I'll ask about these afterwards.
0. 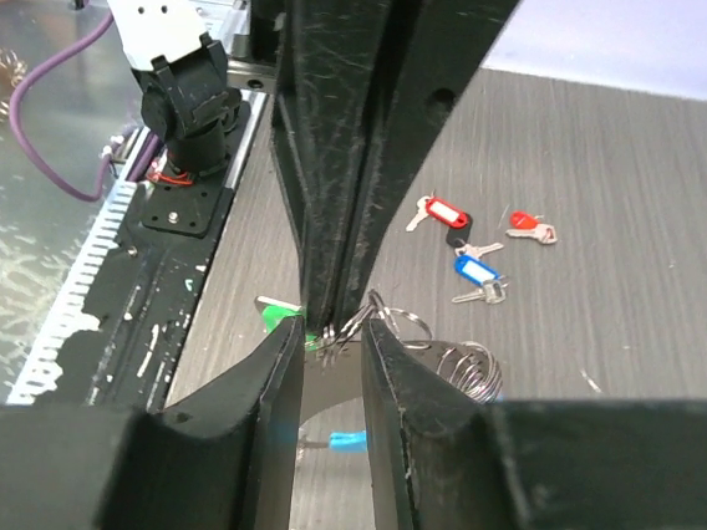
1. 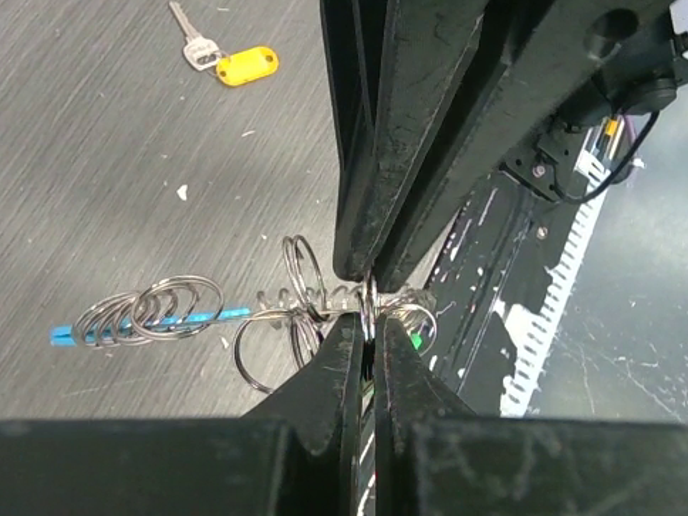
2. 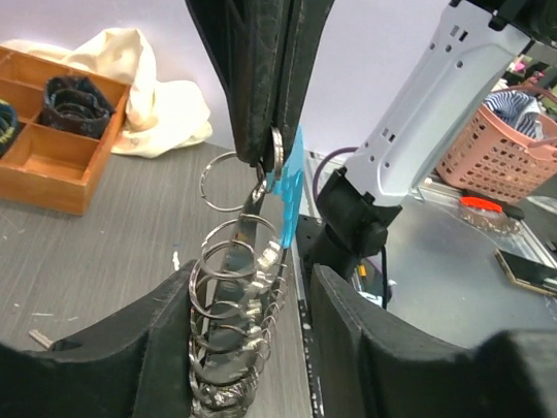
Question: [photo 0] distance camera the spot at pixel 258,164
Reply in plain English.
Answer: Estimated at 55.5 cm.

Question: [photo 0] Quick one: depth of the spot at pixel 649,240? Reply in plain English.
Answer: Around 54.2 cm.

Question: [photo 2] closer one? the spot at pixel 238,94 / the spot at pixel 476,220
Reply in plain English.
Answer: Pretty sure it's the spot at pixel 238,94.

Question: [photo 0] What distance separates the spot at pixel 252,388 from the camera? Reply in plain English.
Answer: Maybe 8.9 cm.

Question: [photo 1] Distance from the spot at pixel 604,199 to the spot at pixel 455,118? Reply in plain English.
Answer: Roughly 46.9 cm in a straight line.

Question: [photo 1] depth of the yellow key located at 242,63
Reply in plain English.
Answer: Approximately 41.1 cm.

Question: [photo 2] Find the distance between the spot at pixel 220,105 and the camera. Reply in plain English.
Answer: Maybe 72.1 cm.

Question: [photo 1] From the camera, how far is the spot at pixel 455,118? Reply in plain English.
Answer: I'd estimate 11.3 cm.

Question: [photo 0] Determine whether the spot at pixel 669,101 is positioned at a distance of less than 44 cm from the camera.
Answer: No

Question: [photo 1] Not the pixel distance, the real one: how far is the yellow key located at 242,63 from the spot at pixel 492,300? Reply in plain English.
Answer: Straight line: 27.1 cm.

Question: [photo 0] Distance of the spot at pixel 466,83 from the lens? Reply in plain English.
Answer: Looks like 12.3 cm.

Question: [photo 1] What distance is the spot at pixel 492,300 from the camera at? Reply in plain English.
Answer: It's about 46.2 cm away.

